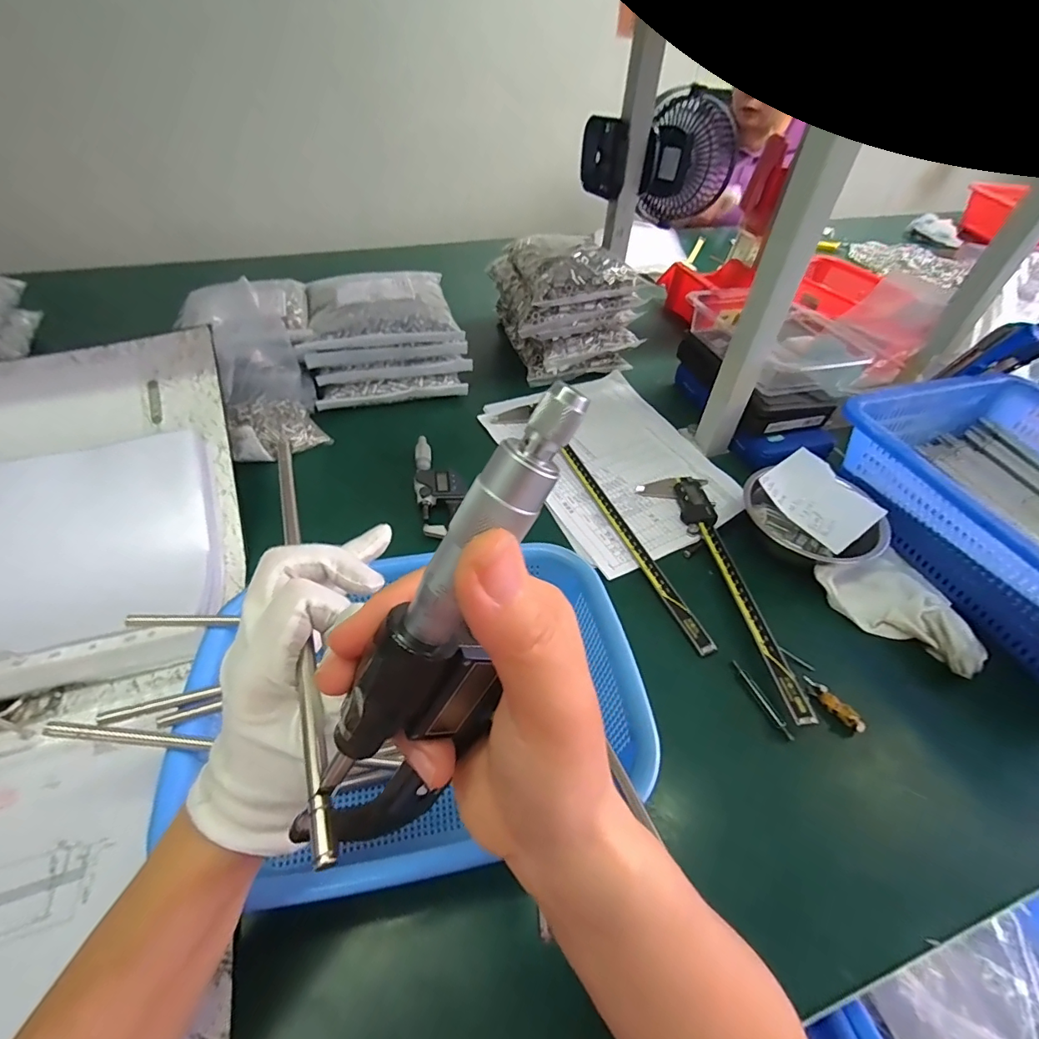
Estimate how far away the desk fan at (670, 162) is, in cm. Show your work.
Edges: (581, 156), (737, 156)
Physical span ≈ 22.0 cm
Span in pixels = 737 - 581 = 156 px
Focal length ≈ 480 px
Distance from the camera = focal length × physical span / span in pixels = 480 × 22.0 / 156 = 67.7 cm
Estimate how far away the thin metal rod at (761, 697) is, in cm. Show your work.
Edges: (732, 661), (792, 740)
Physical span ≈ 8.0 cm
Span in pixels = √((792 - 732)² + (740 - 661)²) = 99 px
Distance from the camera = focal length × physical span / span in pixels = 480 × 8.0 / 99 = 38.8 cm
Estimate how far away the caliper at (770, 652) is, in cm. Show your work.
Edges: (653, 481), (818, 725)
Physical span ≈ 28.0 cm
Span in pixels = √((818 - 653)² + (725 - 481)²) = 295 px
Distance from the camera = focal length × physical span / span in pixels = 480 × 28.0 / 295 = 45.6 cm
